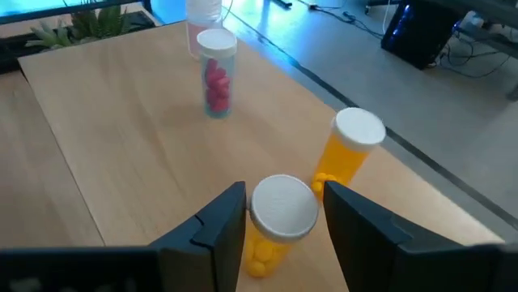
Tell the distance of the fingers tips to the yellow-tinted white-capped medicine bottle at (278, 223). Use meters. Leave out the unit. 0.019
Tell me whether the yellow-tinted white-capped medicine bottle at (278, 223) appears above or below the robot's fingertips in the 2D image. below
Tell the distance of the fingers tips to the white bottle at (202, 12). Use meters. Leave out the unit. 0.189
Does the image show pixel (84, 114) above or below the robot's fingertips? above
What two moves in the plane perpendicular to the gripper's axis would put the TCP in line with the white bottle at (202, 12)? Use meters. 0.064 left and 0.085 up
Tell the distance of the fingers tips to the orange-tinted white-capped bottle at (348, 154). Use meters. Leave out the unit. 0.044
